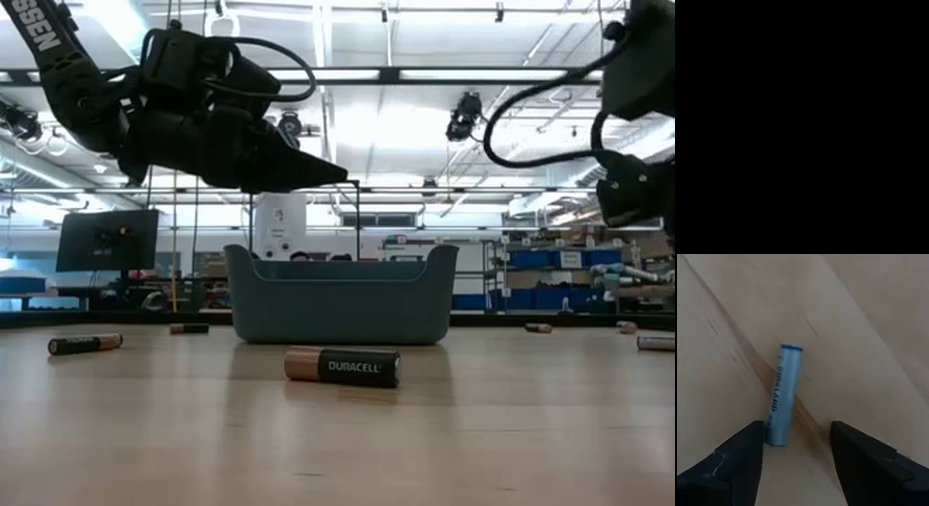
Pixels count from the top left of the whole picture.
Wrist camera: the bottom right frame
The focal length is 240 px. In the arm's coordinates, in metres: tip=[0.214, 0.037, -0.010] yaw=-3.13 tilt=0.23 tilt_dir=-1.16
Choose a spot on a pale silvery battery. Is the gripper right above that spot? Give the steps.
Pale silvery battery: at (783, 394)
Going straight down, the gripper lands at: (797, 429)
Gap right in the picture ≈ -0.007 m
Gap up in the picture ≈ 0.017 m
Picture right, in the arm's axes = (cos(yaw), sin(yaw)) = (cos(-3.13), sin(-3.13)) = (-1.000, -0.012)
Picture up, in the arm's axes = (-sin(yaw), cos(yaw)) = (0.012, -1.000)
Move = gap right * picture right + gap up * picture up = -0.007 * (-1.000, -0.012) + 0.017 * (0.012, -1.000) = (0.007, -0.017) m
Goal = tip + move = (0.214, 0.037) + (0.007, -0.017) = (0.221, 0.020) m
Length of the move = sqrt(0.007^2 + (-0.017)^2) = 0.018 m
Lined up (within 0.02 m)? 0.018 < 0.02, so yes
